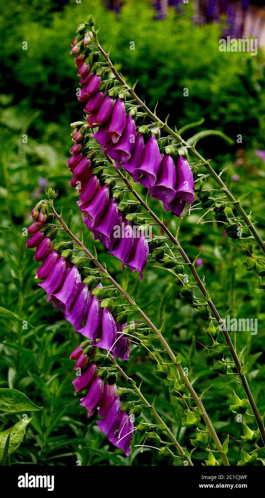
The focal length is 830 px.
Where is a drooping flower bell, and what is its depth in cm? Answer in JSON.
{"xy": [149, 163], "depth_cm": 74.3}
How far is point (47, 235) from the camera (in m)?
0.752
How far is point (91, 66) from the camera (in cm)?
74.9
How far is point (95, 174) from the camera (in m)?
0.761
